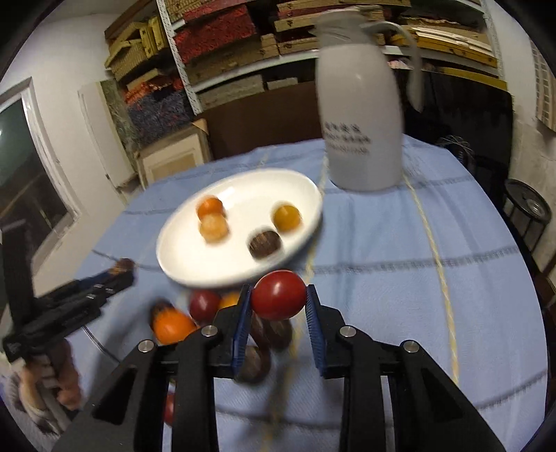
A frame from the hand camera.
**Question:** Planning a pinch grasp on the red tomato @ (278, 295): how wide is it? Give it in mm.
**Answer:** 30 mm

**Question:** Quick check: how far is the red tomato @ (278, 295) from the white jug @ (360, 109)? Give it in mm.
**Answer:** 267 mm

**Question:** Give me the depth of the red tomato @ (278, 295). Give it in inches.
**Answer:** 4 in

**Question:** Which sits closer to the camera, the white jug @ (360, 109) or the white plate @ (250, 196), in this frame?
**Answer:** the white jug

